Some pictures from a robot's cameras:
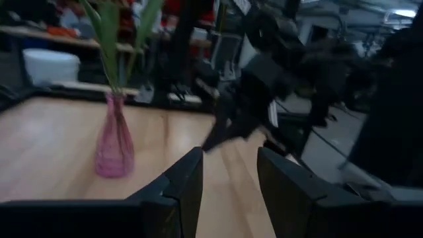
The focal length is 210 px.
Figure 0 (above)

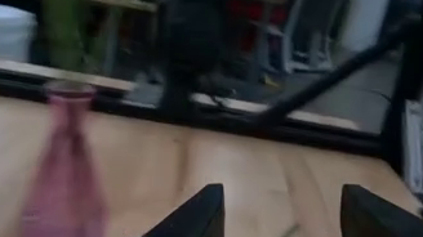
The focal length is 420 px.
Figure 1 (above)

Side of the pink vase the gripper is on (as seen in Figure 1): right
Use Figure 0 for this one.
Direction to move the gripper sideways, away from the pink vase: right.
